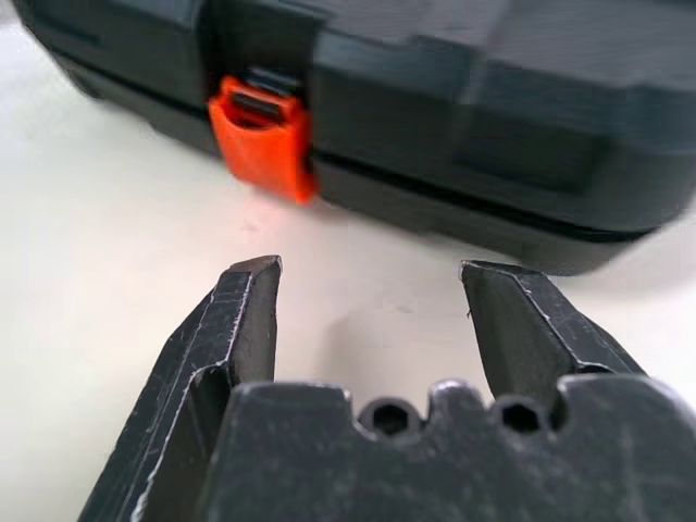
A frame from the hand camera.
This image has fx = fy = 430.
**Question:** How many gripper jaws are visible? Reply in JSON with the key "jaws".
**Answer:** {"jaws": 2}

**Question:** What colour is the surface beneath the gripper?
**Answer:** The surface is white.

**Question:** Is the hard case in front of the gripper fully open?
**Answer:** No, the case is closed.

**Question:** From the camera, how far is the orange latch at (260, 128)? Use centimetres. Answer in a sentence.
**Answer:** That's 12.1 centimeters.

**Question:** If I'm looking through this camera, how far away is the spot at (510, 371)? Use centimetres. Tell me briefly.
**Answer:** 8.1 centimeters from the camera.

**Question:** how far past the spot at (285, 163) is the spot at (244, 210), depth-wise
Use centimetres. Tell me briefly.
**Answer:** Just about 2.2 centimeters.

**Question:** Is the spot at (582, 344) nearer than 4 centimeters to the camera or not? Return a boolean.
**Answer:** False

